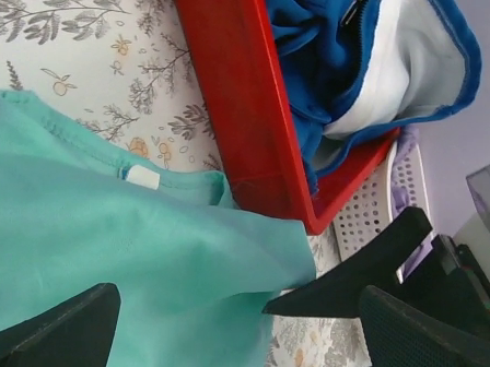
L/R offset from the gripper to the red tray at (222, 12)	Left 1.3 cm
camera depth of the fabric at (43, 222)	17.9 cm
the red tray at (222, 12) offset from fingertips along pointing direction	24.3 cm
